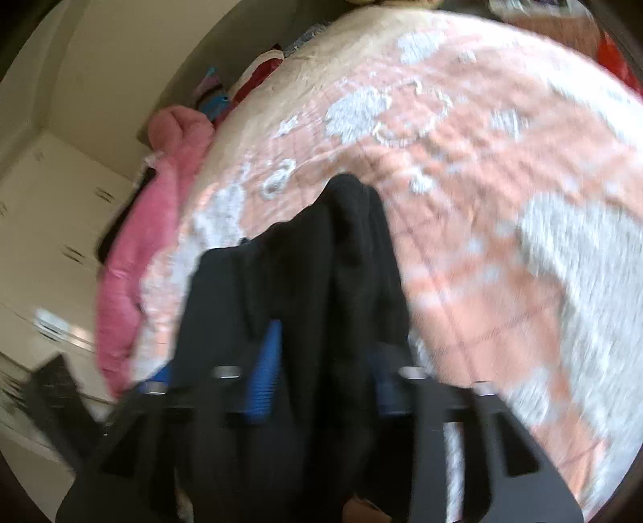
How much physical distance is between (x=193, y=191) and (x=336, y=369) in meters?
0.923

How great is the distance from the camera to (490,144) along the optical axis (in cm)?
12.8

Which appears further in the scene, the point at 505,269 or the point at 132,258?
the point at 132,258

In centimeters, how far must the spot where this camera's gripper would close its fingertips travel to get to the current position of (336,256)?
4.2

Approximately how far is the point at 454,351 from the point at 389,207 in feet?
0.349

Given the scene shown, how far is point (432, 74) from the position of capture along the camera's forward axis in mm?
197

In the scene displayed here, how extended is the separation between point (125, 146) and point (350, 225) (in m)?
2.904

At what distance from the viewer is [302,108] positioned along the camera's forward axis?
417mm

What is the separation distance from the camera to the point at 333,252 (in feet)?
0.444

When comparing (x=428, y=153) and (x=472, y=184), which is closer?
(x=472, y=184)

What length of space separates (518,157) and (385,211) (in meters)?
0.106

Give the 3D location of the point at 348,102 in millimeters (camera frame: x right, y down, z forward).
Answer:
(41, -226, 291)

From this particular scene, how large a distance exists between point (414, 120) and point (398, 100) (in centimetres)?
5.6

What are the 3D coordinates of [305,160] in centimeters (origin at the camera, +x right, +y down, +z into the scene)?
(-1.7, -12.8, 28.8)

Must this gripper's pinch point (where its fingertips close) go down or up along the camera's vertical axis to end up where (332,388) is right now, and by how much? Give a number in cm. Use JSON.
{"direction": "down", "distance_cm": 2.3}

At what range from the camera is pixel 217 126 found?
53.45 inches

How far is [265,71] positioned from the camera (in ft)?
3.691

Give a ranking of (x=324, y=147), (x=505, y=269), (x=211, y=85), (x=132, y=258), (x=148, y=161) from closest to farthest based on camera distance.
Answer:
(x=505, y=269) < (x=324, y=147) < (x=132, y=258) < (x=148, y=161) < (x=211, y=85)

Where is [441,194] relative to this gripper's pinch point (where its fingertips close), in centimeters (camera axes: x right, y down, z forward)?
(7.9, -8.2, 1.5)

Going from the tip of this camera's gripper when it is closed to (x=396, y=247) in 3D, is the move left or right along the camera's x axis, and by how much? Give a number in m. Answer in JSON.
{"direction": "right", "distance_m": 0.047}

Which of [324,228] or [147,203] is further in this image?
[147,203]

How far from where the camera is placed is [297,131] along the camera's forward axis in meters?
0.363

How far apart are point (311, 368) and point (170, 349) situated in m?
0.368

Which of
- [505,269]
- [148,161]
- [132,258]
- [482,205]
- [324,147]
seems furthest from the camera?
[148,161]

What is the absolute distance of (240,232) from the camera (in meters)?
0.324

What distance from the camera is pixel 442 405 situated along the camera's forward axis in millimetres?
57

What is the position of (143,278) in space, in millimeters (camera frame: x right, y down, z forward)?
(-510, 42, 585)
